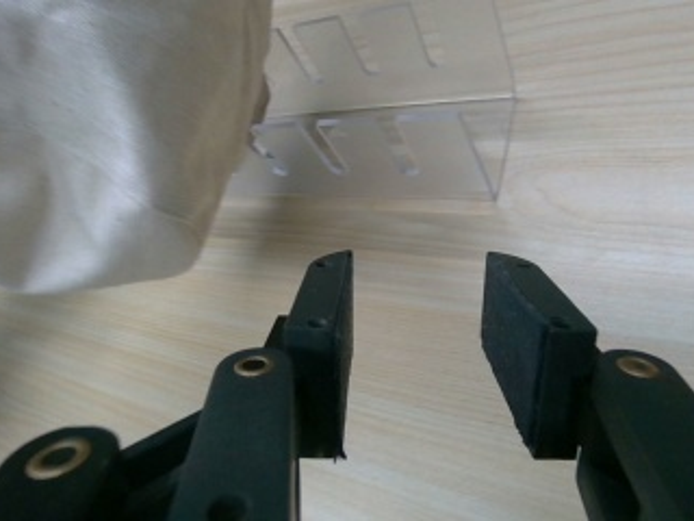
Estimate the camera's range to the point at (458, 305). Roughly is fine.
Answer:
Approximately 21 cm.
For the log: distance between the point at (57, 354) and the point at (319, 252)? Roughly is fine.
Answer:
Close to 21 cm.
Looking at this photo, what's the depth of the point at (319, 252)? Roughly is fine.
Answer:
27 cm.
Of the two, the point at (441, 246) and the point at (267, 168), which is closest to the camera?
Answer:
It's the point at (441, 246).
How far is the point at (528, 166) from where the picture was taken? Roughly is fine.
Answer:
That's 23 cm.
